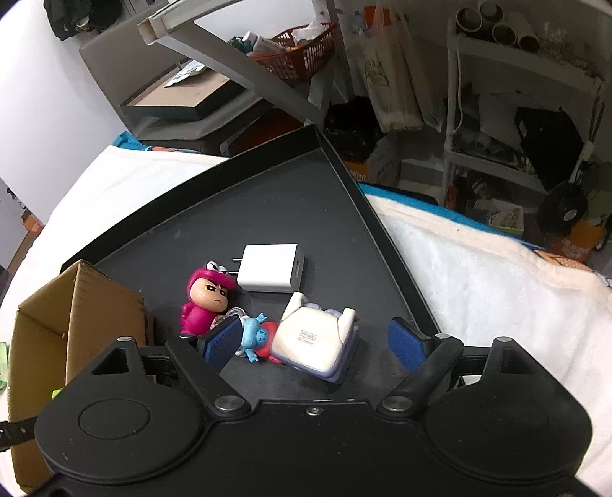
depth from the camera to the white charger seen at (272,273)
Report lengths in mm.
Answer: 203 mm
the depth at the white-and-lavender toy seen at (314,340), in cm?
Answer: 15.0 cm
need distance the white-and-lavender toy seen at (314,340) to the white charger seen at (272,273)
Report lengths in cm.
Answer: 7.0 cm
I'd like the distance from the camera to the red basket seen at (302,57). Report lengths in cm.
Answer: 41.7 cm
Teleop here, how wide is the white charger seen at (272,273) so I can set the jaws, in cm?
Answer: 4.9 cm
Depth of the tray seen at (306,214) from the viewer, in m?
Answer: 0.247 m
